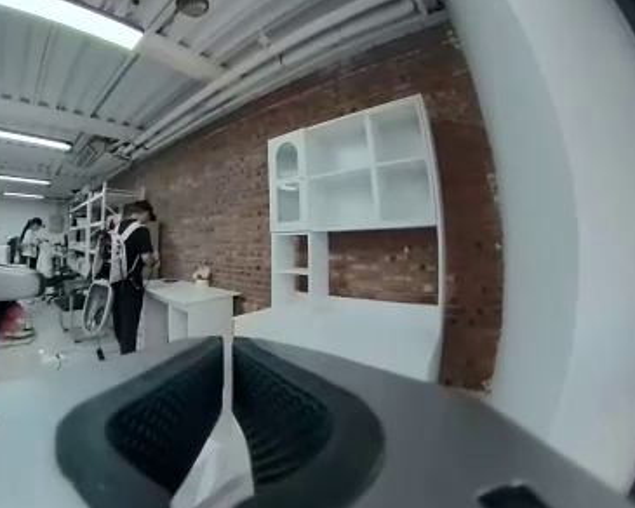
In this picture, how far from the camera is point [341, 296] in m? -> 1.83 m.
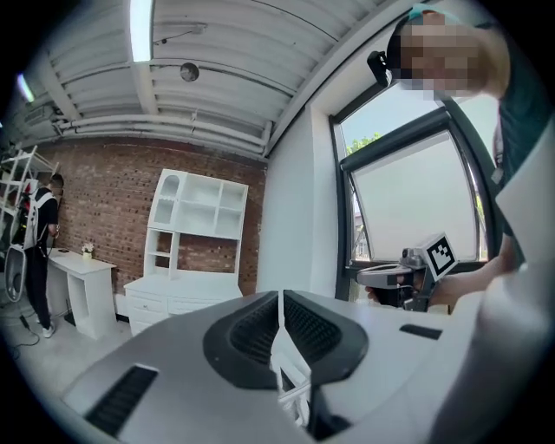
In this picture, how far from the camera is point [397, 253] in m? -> 0.63 m.
